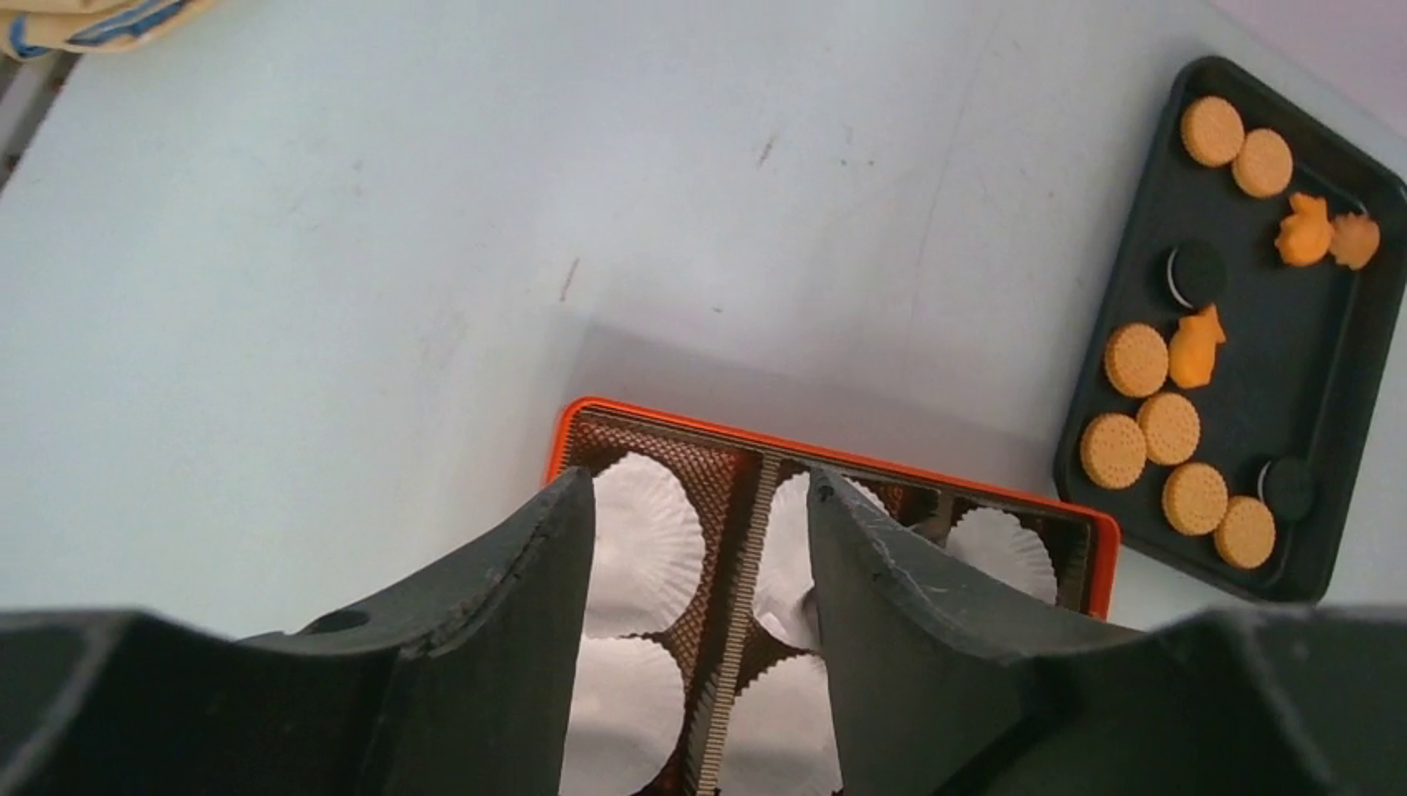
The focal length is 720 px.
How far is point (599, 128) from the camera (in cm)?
39.3
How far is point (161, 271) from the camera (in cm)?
33.4
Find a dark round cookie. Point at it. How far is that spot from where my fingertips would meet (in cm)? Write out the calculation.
Where the fingertips would meet: at (699, 486), depth ≈ 14.9 cm
Dark round cookie: at (1286, 480), depth ≈ 49.8 cm
Ahead = object depth − fingertip depth = 49.8 − 14.9 = 34.9 cm
Right of the fingertips ≈ 41.1 cm
Down from the fingertips ≈ 3.8 cm
Straight-line distance = √(ahead² + right² + down²) = √(34.9² + 41.1² + 3.8²) = 54.1 cm
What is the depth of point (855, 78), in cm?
43.6
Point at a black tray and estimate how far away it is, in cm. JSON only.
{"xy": [1281, 405], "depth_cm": 51.6}
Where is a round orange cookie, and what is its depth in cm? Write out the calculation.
Pixel: (1110, 443)
Edge pixels: (1113, 413), (1113, 488)
Apparent size = 488 − 413 = 75 px
True size ≈ 4.8 cm
Depth = focal length × true size ÷ apparent size = 720 × 4.8 ÷ 75 = 46.1 cm
